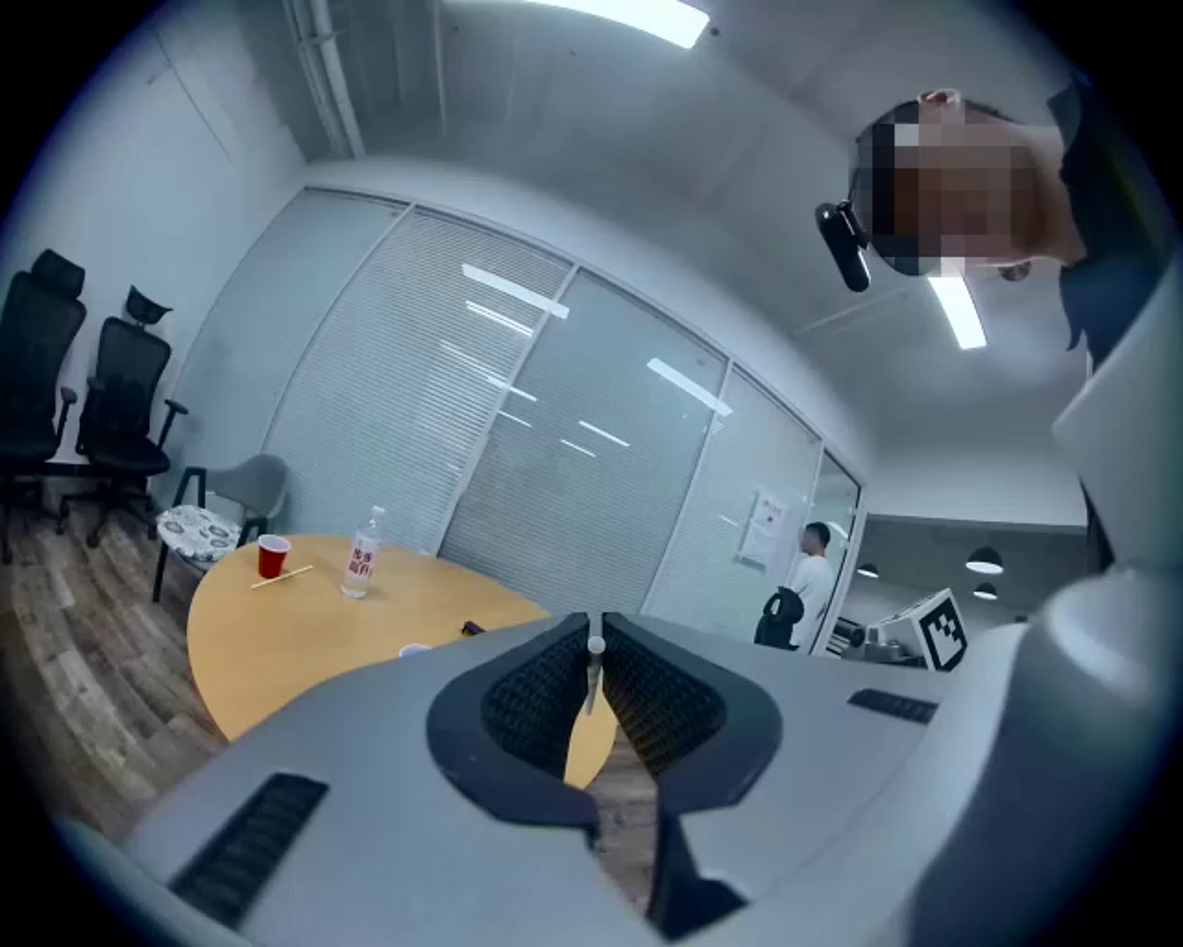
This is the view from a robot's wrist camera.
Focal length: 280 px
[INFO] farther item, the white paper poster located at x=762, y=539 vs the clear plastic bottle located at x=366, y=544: The white paper poster.
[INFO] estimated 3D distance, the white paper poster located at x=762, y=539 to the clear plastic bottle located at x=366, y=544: 203.2 centimeters.
